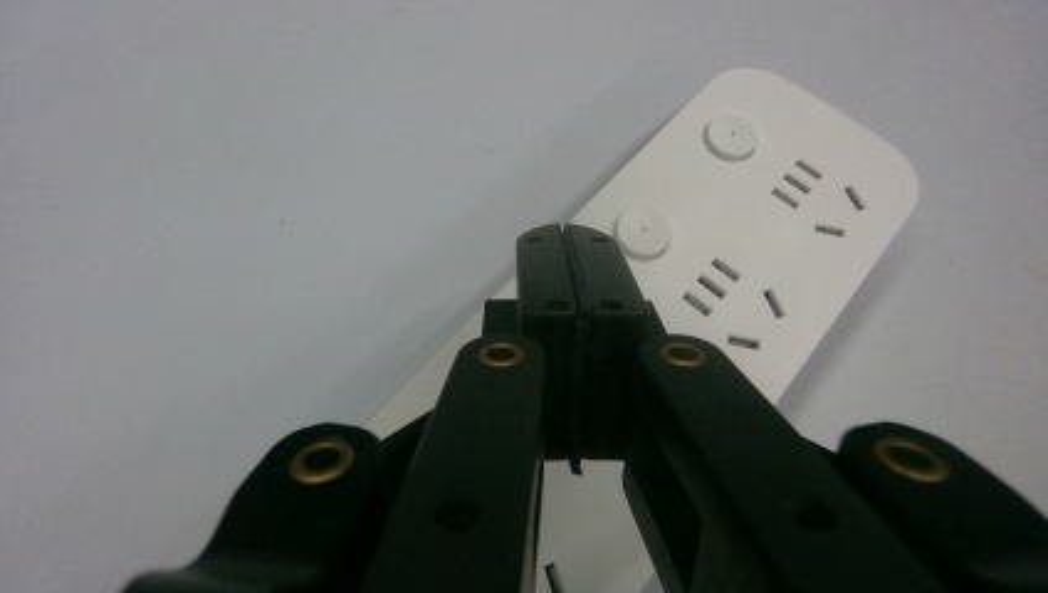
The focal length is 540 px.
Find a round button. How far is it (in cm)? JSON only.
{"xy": [730, 134], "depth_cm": 15.6}
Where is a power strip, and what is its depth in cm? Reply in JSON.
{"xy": [755, 208], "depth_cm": 14.9}
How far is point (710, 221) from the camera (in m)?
0.147
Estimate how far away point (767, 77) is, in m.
0.167
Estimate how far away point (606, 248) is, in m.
0.108
